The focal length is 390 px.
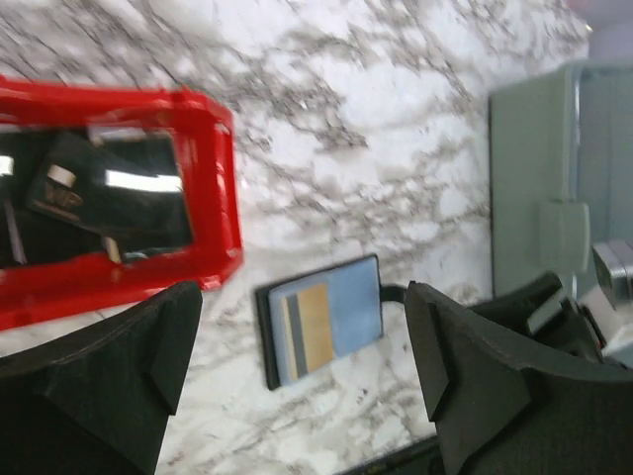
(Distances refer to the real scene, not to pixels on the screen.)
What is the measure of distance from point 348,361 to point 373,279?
9.7 cm

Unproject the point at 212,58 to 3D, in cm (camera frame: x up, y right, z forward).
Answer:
(14.8, -8.7, 31.1)

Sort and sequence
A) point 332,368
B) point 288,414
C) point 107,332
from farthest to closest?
point 332,368 > point 288,414 > point 107,332

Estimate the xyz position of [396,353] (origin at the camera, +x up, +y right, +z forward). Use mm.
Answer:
(-141, 96, 490)

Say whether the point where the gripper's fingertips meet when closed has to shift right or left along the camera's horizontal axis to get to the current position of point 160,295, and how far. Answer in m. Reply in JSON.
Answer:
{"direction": "left", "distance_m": 0.044}

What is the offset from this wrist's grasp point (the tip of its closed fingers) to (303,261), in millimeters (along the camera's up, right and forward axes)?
(0, -10, 238)

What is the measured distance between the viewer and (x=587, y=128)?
0.462 m

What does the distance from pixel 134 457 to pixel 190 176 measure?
0.234m

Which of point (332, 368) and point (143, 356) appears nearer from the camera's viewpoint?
point (143, 356)

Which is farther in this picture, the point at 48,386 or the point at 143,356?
the point at 143,356

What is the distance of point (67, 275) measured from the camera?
26.0 centimetres

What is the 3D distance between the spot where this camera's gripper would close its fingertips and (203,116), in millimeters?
163

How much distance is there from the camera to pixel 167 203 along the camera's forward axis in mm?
291

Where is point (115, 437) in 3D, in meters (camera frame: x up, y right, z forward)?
(-0.044, -0.047, 0.087)

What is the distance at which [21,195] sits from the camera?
0.242 m

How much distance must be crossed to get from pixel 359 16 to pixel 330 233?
226 millimetres

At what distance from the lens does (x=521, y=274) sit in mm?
563

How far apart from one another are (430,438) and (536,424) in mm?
569

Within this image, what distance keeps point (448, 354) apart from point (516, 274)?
1.745ft

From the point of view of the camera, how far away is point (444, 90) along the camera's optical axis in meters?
0.493

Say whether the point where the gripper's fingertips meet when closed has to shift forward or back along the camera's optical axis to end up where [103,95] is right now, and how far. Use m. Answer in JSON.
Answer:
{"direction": "forward", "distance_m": 0.052}

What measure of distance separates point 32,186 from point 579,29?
2.919 ft

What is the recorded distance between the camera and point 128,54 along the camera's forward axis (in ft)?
0.901

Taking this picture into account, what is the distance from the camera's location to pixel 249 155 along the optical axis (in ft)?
1.116

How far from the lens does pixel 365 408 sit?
46.6 centimetres

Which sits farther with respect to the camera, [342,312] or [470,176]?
[470,176]

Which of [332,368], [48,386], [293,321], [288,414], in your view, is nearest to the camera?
[48,386]
